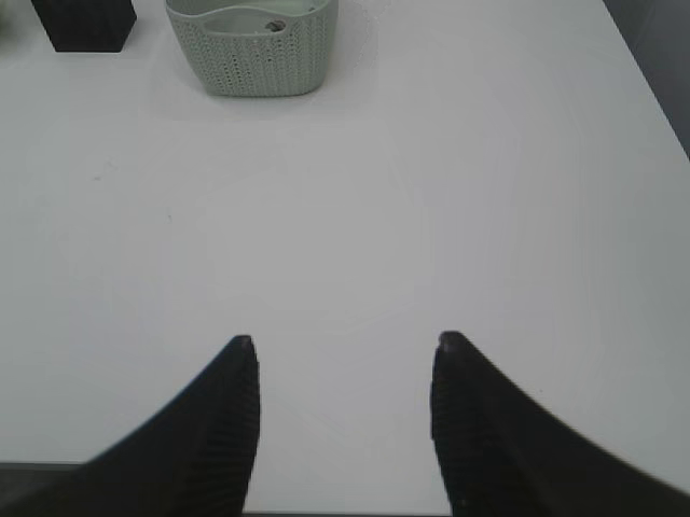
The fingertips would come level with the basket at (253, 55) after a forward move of 0.401m.
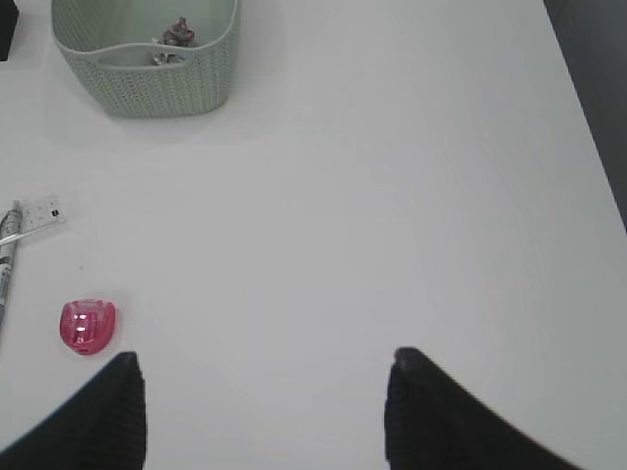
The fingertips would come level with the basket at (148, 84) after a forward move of 0.383m.
